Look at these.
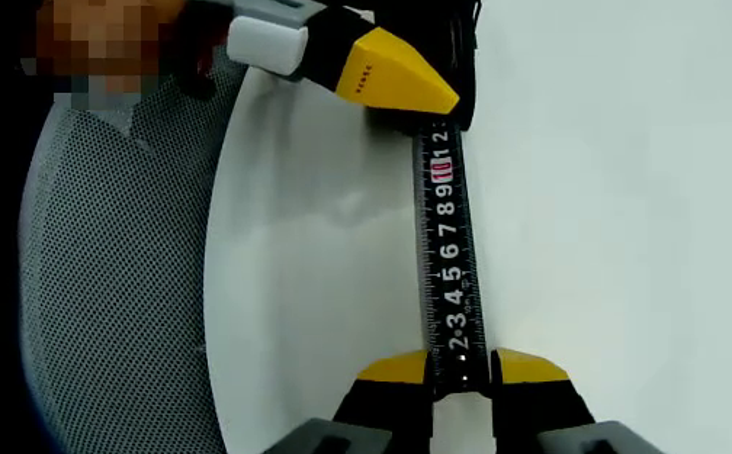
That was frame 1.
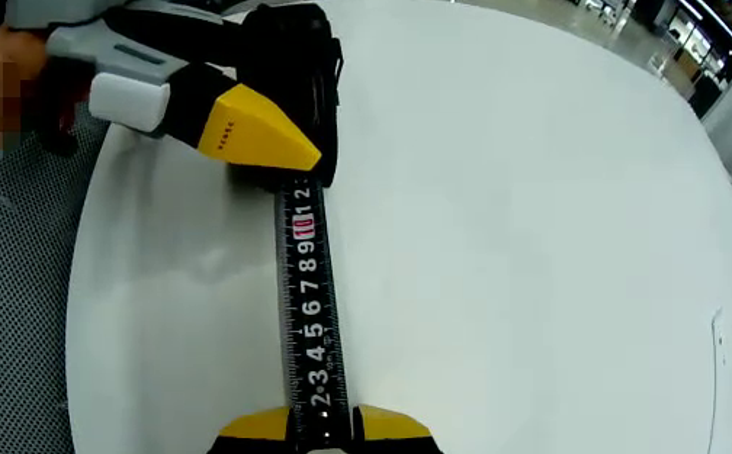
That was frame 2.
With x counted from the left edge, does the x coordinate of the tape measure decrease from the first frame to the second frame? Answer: Yes
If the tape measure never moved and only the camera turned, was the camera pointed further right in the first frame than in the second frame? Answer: No
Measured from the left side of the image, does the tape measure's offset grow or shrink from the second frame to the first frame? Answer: Grow
